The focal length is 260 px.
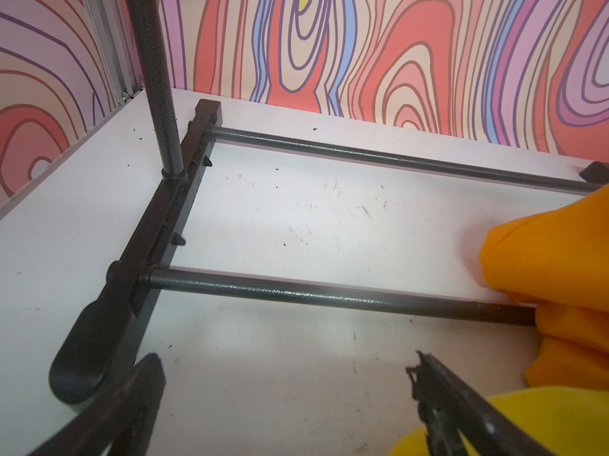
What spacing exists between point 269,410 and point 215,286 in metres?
0.074

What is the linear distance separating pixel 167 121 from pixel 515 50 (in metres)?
0.508

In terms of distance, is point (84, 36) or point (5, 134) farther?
point (84, 36)

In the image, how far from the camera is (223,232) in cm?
21.4

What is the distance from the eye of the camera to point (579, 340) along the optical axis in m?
0.173

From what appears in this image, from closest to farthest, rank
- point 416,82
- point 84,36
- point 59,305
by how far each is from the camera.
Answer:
point 59,305 → point 84,36 → point 416,82

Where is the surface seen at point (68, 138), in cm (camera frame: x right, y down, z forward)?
(-30.9, -11.1, 31.0)

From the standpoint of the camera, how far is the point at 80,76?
317 millimetres

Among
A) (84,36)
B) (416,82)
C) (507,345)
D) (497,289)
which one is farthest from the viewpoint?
(416,82)

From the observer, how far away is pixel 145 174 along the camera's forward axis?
0.791 ft

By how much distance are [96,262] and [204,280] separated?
0.276ft

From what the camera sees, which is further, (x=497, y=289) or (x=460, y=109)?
(x=460, y=109)

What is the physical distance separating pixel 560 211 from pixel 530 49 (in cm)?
35.6

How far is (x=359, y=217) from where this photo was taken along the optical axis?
263 millimetres

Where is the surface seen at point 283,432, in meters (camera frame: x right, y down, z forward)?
(-0.012, 0.102, 0.137)

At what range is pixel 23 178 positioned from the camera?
0.258 metres

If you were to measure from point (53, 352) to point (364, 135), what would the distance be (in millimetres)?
393

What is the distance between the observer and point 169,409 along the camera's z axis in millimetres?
132

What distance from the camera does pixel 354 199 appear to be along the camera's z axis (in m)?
0.280

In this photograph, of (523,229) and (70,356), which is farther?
(523,229)

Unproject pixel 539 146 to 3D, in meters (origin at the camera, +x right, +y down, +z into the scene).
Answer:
(0.435, -0.143, 0.509)

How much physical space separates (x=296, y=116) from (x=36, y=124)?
31.9cm

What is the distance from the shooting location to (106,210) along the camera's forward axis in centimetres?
20.3
